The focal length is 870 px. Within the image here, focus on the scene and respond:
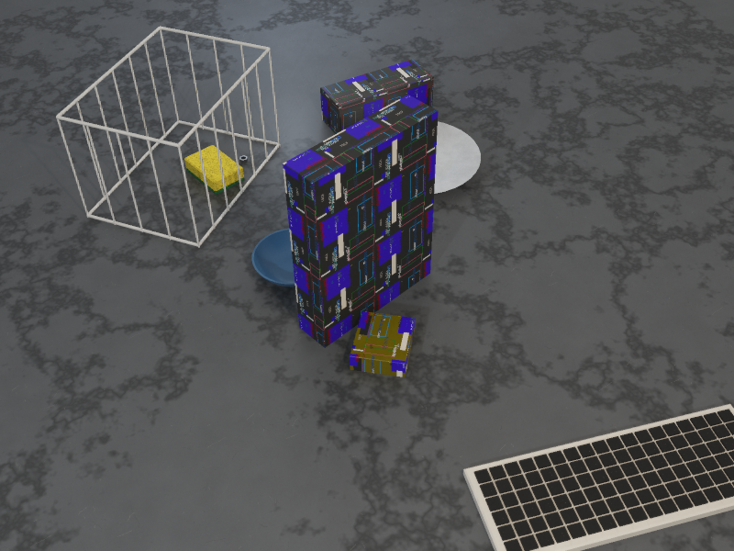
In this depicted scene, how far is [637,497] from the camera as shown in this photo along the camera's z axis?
1005 mm

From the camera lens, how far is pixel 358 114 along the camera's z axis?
1.535 meters

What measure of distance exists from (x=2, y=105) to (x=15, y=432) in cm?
79.7

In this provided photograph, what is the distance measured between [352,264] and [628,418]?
403mm

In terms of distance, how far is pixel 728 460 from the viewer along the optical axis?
3.396 feet

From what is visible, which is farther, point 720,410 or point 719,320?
point 719,320

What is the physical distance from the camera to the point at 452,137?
153.0 centimetres

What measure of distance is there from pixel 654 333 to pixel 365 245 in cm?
42.4

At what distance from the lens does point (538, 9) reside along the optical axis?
1.890 meters

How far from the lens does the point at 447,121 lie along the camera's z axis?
1.586 m

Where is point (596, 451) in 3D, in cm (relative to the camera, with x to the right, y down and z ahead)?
(27.7, 21.2, 104.7)

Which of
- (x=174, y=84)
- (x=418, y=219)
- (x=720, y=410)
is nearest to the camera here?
(x=720, y=410)

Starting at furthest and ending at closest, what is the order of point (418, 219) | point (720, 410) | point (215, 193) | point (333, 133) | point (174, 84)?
point (174, 84) → point (333, 133) → point (215, 193) → point (418, 219) → point (720, 410)

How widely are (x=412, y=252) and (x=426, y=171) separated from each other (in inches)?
5.21

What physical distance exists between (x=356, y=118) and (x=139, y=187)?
395 millimetres

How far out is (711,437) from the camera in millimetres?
1059

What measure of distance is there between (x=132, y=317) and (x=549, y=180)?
0.710m

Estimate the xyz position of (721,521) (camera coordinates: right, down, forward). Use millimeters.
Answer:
(407, 282, 997)

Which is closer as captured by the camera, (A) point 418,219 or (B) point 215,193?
(A) point 418,219

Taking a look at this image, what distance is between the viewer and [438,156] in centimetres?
150.3

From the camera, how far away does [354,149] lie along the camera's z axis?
1.043m

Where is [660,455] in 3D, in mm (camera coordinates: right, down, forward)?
(352, 216, 1041)

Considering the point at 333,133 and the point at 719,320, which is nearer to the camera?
the point at 719,320
